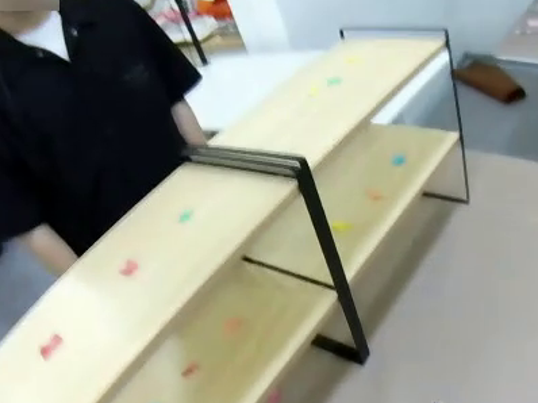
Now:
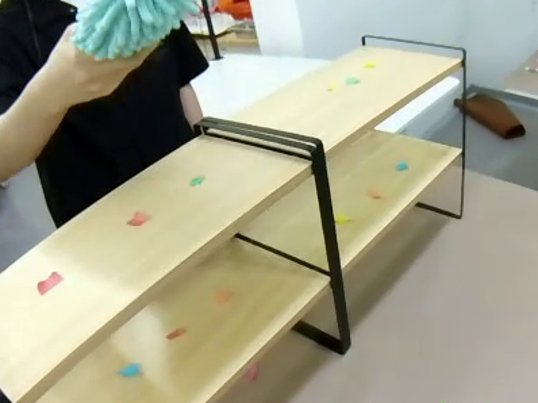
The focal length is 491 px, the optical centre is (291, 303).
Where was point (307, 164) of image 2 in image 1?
[293, 184]
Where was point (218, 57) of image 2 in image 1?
[205, 63]
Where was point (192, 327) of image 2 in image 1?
[205, 362]
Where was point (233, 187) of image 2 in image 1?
[221, 221]
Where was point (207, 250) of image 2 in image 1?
[201, 295]
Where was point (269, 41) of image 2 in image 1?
[254, 39]
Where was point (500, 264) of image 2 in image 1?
[514, 247]
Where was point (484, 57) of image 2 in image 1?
[472, 25]
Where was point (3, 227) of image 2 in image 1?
[22, 259]
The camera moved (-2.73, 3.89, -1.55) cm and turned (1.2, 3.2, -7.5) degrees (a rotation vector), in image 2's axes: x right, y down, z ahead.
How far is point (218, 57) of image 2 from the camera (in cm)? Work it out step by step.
Same point in image 1: (205, 63)
Lens distortion: too large to triangulate
Depth by eye ≈ 207.9 cm
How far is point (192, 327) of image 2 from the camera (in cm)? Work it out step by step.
Same point in image 1: (205, 362)
Lens distortion: small
Corrected for the turn = (205, 362) rotated by (-1.2, -3.2, 7.5) degrees = (168, 359)
Shift in y = 359 - 327 = 32 px
Pixels from centre = 359 - 303 = 56 px
Depth = (focal length × move down - pixels from centre × move ahead) / shift = (491 × 3.89 - 56 × (-1.55)) / 32 = (1909.99 - (-86.8)) / 32 = 1996.79 / 32 = 62.4 cm
